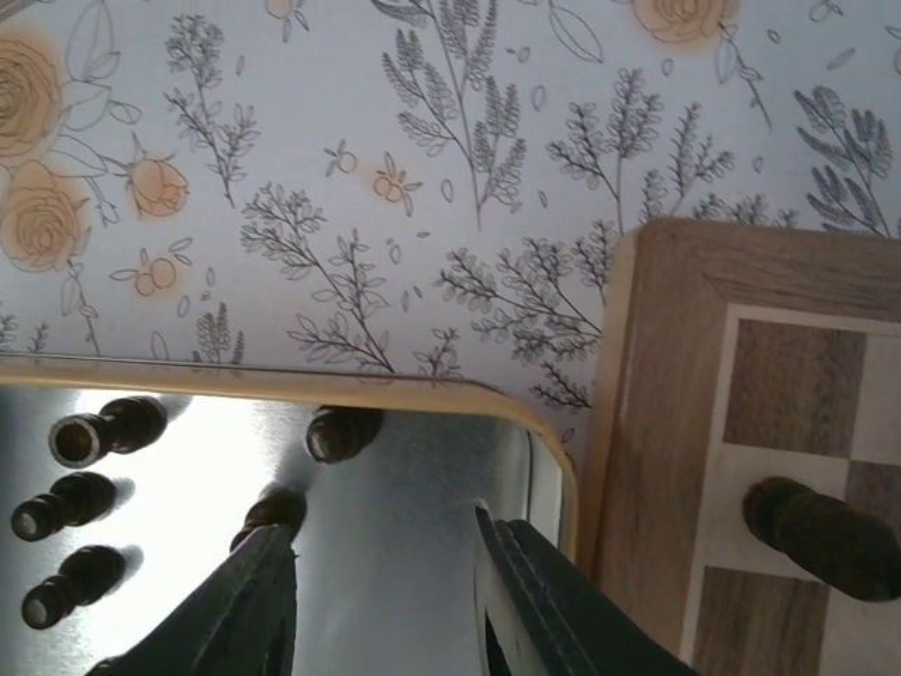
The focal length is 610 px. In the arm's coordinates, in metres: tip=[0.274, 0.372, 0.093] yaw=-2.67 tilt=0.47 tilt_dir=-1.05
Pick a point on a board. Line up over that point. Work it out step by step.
Board: at (644, 423)
Going straight down, the gripper lands at: (408, 469)
Offset right in the picture ≈ 0.059 m
Offset up in the picture ≈ 0.016 m
Picture right, in the arm's axes = (cos(yaw), sin(yaw)) = (cos(-2.67), sin(-2.67)) = (-0.891, -0.454)
Picture up, in the arm's axes = (-sin(yaw), cos(yaw)) = (0.454, -0.891)
Move = offset right × picture right + offset up × picture up = 0.059 × (-0.891, -0.454) + 0.016 × (0.454, -0.891) = (-0.045, -0.041) m
Target = tip + move = (0.274, 0.372) + (-0.045, -0.041) = (0.229, 0.331) m
Length of the move = √((-0.045)² + (-0.041)²) = 0.061 m
Lined up already (within 0.02 m)? 0.061 ≥ 0.02, so no
